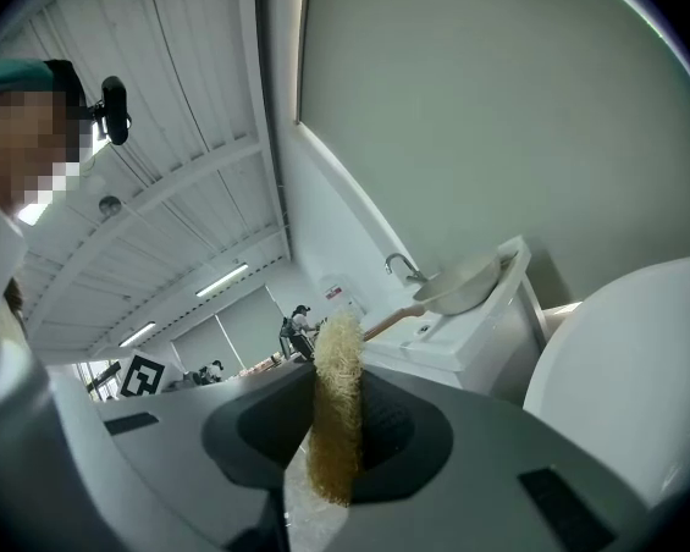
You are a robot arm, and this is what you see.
Which one is closer to the lens, the sponge @ (338, 403) or the spot at pixel (443, 319), in this image? Answer in JSON. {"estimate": "sponge @ (338, 403)"}
Which one is closer to the lens, the spot at pixel (269, 196) or the spot at pixel (484, 166), in this image? Answer in JSON. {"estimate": "spot at pixel (484, 166)"}
Which one is closer to the lens, the spot at pixel (248, 337) or the spot at pixel (249, 241), in this image? Answer in JSON. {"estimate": "spot at pixel (249, 241)"}
Which one is closer to the lens, the spot at pixel (379, 397) or the spot at pixel (432, 371), in this image? Answer in JSON. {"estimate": "spot at pixel (379, 397)"}
Not the pixel distance, the real one: how far is the sponge @ (338, 403) from the spot at pixel (443, 319) (m)? Answer in JSON. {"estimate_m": 0.535}
